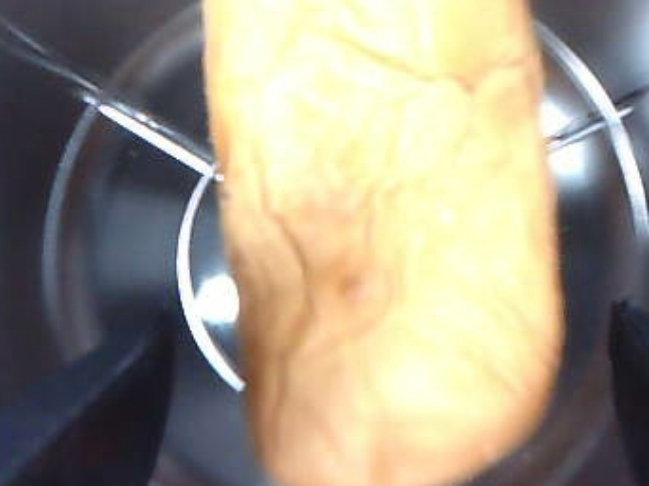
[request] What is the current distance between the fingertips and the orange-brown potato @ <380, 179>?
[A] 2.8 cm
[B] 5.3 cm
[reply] A
